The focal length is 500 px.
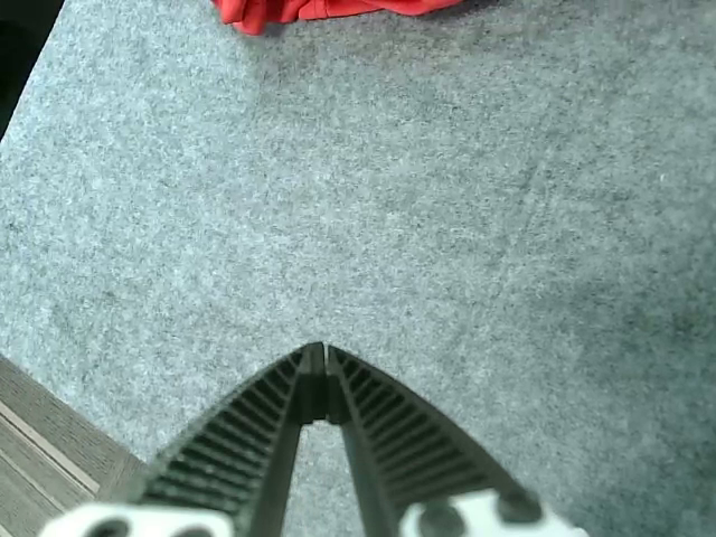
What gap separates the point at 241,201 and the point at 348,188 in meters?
0.070

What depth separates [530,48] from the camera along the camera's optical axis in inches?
10.55

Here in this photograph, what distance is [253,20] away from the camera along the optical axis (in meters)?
0.314

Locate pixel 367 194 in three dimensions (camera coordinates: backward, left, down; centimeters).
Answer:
(-28.6, -0.6, -4.3)

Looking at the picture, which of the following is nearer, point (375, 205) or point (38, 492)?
point (375, 205)

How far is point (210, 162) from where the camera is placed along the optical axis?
32.4 centimetres

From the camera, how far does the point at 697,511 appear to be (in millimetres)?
215

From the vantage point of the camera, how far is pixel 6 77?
0.997 metres

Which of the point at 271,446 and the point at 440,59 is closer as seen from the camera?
the point at 271,446

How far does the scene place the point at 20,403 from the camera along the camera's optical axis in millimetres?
1187

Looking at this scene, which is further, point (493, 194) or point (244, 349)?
point (244, 349)

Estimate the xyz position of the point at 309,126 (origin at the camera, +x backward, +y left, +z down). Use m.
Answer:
(-0.304, 0.028, -0.086)

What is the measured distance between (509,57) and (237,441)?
9.89 inches

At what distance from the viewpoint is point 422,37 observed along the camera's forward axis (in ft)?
0.948

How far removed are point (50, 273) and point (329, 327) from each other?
8.33 inches

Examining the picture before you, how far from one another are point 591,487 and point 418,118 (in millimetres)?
203

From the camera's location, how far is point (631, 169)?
244 millimetres

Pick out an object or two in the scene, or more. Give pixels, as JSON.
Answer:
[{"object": "red shirt", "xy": [323, 10]}]
